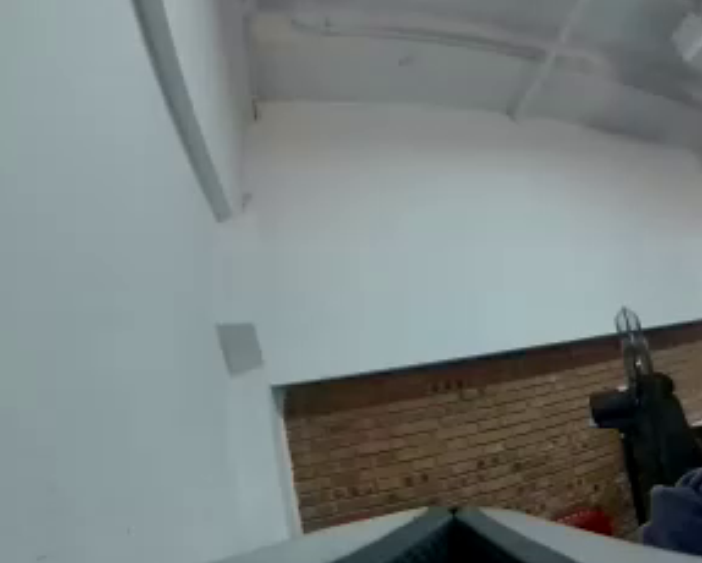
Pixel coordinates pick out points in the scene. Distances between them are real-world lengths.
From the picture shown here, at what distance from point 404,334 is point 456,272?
16.86 inches

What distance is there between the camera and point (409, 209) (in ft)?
6.417

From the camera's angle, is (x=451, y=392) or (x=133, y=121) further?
(x=451, y=392)

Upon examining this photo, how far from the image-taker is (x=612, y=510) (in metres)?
1.405

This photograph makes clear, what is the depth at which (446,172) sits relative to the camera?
2.085 metres

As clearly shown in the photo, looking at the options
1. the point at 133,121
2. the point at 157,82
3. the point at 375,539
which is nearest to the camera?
the point at 375,539

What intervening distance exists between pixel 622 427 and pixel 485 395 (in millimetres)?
717

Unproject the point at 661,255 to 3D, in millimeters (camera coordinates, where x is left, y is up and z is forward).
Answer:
(-2087, 244, 1953)

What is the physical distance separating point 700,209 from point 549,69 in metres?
1.795

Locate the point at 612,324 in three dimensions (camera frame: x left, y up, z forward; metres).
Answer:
(-1.470, -0.216, 1.728)

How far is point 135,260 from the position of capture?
87.9cm

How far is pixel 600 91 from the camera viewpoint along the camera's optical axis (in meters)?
2.163

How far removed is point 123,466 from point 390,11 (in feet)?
7.500

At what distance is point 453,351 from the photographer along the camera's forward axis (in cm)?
164.6

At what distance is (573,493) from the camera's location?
1463 mm

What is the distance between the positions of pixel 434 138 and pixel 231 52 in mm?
1217

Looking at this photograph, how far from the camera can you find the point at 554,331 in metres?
1.699

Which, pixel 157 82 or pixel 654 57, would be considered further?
pixel 654 57

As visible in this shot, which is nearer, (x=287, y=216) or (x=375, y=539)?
(x=375, y=539)

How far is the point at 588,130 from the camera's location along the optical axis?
7.847 ft

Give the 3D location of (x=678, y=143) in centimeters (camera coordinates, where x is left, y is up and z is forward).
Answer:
(-291.1, 142.5, 249.2)

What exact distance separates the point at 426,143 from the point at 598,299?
4.572ft

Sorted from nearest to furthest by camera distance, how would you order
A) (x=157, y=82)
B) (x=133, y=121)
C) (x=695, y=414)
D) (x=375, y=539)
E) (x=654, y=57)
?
1. (x=375, y=539)
2. (x=133, y=121)
3. (x=157, y=82)
4. (x=695, y=414)
5. (x=654, y=57)
